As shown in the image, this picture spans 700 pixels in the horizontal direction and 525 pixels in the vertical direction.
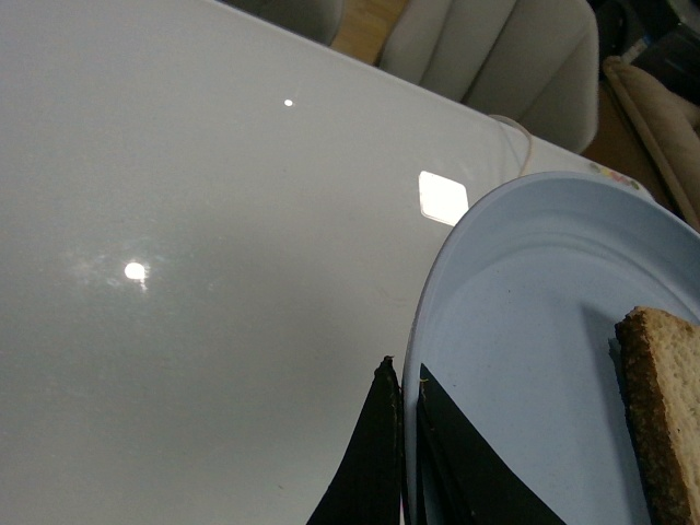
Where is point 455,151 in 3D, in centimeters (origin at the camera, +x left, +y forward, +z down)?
(-15.4, 64.0, -17.1)

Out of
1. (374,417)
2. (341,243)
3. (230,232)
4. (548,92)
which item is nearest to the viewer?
(374,417)

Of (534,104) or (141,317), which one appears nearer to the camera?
(141,317)

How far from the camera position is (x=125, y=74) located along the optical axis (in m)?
0.453

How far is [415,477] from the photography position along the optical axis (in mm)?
81

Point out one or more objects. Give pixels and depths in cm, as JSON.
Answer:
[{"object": "glossy white table", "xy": [197, 273], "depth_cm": 37.2}, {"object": "grey padded chair", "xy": [503, 65], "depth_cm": 83.1}]

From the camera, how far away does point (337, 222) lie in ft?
1.548

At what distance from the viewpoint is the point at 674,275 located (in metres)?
0.175

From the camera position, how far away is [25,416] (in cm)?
27.7

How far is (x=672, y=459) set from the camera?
0.126m

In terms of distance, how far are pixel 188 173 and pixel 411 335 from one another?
1.261ft

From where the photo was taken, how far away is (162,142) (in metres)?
0.428

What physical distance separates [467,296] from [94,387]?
0.279 m

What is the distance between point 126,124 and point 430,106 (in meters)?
0.437

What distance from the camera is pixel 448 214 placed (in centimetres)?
55.9

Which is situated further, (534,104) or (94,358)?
(534,104)

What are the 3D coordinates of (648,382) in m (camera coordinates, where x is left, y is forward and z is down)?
(-0.097, 0.141, 0.037)
